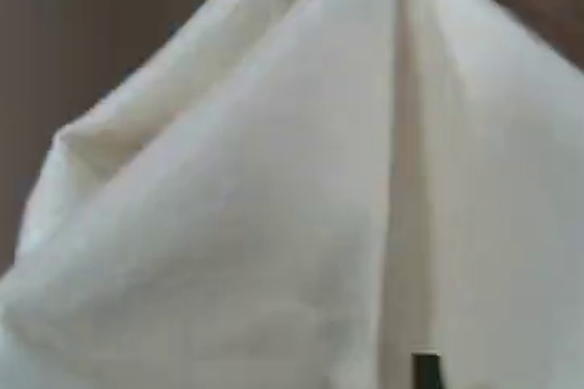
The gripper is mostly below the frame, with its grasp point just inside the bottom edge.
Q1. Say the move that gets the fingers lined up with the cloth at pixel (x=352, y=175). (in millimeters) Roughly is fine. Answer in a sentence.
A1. Lining up the fingers on the cloth means moving them 2 mm right and 51 mm up.

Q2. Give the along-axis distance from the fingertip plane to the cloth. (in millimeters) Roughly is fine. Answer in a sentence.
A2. In the pointing direction, the distance still to close between the jaws and the cloth is 22 mm.

